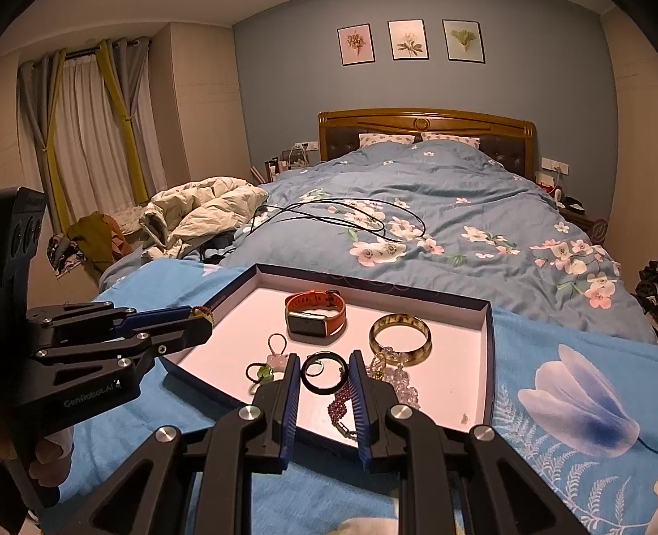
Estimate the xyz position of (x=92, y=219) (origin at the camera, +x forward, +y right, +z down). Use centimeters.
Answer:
(146.0, -174.4, -41.2)

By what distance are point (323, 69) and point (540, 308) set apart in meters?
2.510

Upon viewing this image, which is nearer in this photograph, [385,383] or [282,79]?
[385,383]

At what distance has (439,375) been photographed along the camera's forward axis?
216 mm

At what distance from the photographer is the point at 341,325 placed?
282 millimetres

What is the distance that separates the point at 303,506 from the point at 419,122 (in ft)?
7.540

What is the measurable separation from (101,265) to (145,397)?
191.9cm

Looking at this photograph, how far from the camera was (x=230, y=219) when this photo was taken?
88.1 cm

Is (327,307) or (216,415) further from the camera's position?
(327,307)

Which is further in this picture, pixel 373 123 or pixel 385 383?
pixel 373 123

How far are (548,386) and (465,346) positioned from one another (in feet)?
0.325

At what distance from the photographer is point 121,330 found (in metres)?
0.133

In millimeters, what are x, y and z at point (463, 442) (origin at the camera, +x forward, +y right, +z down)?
(61, 40, 50)

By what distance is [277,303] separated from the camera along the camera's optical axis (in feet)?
1.097

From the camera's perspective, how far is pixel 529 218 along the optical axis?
30.85 inches

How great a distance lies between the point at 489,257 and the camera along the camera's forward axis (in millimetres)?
601

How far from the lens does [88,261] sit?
4.608 feet
